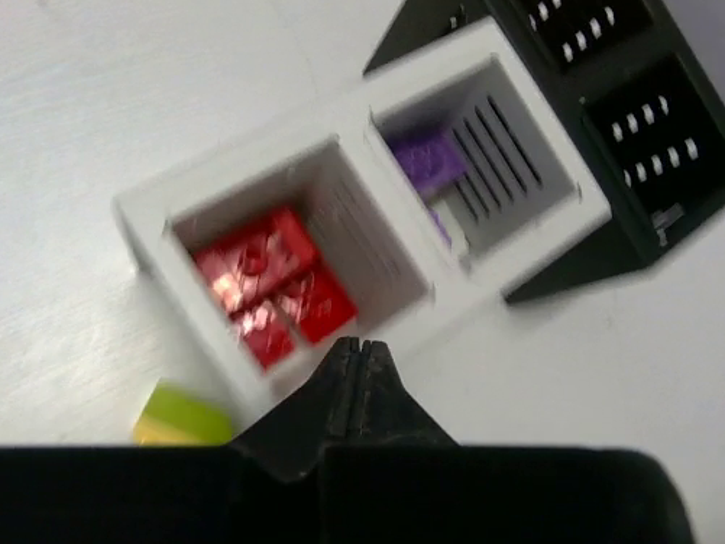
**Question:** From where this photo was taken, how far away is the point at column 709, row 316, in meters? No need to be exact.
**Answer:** Roughly 0.44 meters.

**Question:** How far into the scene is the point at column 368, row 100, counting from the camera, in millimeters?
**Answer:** Roughly 236 millimeters.

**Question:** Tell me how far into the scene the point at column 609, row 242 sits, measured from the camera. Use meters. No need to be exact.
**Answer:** Roughly 0.28 meters.

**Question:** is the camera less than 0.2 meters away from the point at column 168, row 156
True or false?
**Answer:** False.

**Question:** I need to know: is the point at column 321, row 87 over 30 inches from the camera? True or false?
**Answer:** False.

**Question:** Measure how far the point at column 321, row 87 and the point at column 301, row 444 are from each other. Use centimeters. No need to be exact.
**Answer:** Roughly 33 centimeters.

